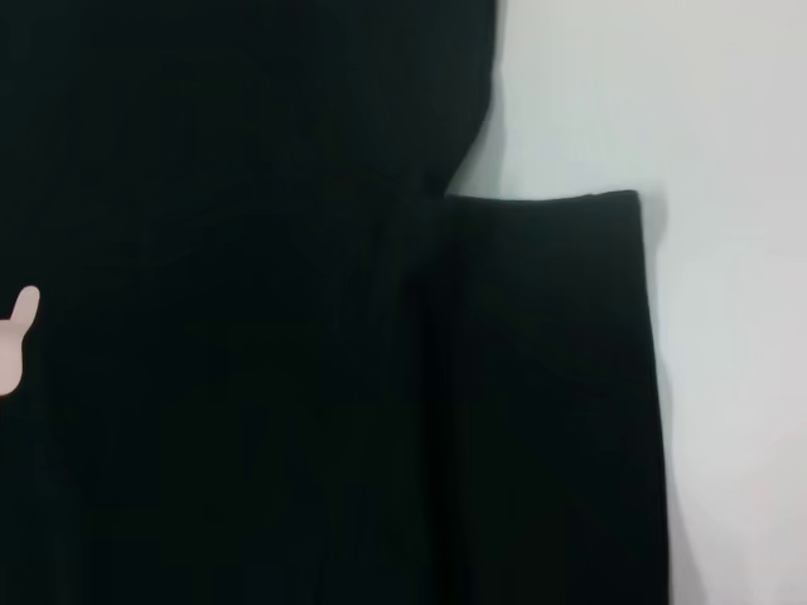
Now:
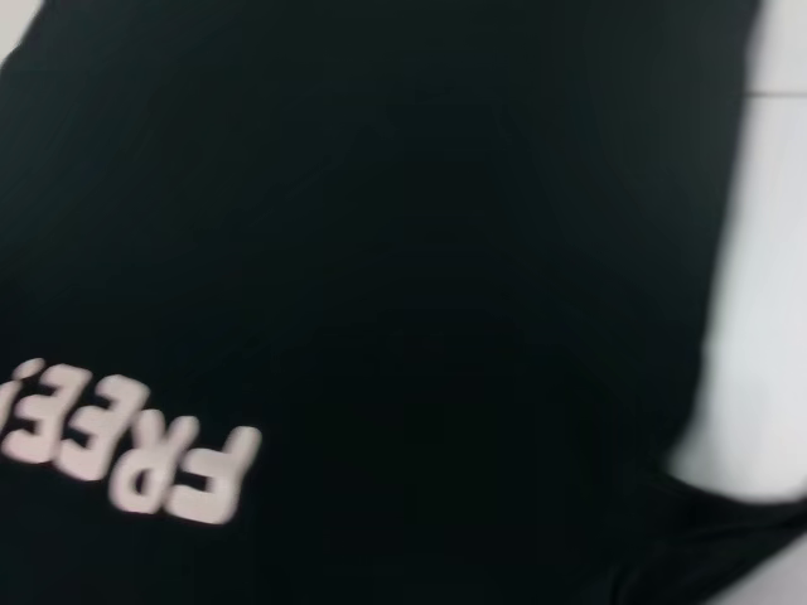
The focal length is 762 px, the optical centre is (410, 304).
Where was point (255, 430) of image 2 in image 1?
[35, 288]
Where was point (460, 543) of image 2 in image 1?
[260, 347]
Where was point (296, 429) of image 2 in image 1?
[78, 279]
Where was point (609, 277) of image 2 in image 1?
[376, 35]
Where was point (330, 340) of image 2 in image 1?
[100, 178]
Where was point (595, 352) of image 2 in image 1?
[372, 117]
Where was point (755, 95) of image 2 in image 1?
out of view
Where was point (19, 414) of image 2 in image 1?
out of view
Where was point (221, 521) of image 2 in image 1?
[14, 392]
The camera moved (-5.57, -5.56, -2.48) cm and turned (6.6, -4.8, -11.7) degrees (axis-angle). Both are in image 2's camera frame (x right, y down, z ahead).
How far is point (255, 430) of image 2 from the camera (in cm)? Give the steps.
In image 1: (35, 288)
Lens distortion: small
Without the rotation = (35, 288) rotated by (-6.6, 4.8, 11.7) degrees = (113, 308)
Shift in x = 113 - 255 = -142 px
Pixels from centre = 113 - 410 = -297 px
Depth = (focal length × move right - pixels from centre × move ahead) / shift = (762 × (-5.57) - (-297) × (-2.48)) / (-142) = (-4244.34 - 736.56) / (-142) = -4980.9 / (-142) = 35.1 cm
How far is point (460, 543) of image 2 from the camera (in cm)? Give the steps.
In image 1: (260, 347)
Lens distortion: small
Without the rotation = (260, 347) rotated by (-6.6, 4.8, 11.7) degrees = (309, 409)
Shift in x = 309 - 460 = -151 px
Pixels from centre = 309 - 410 = -101 px
Depth = (focal length × move right - pixels from centre × move ahead) / shift = (762 × (-5.57) - (-101) × (-2.48)) / (-151) = (-4244.34 - 250.48) / (-151) = -4494.82 / (-151) = 29.8 cm
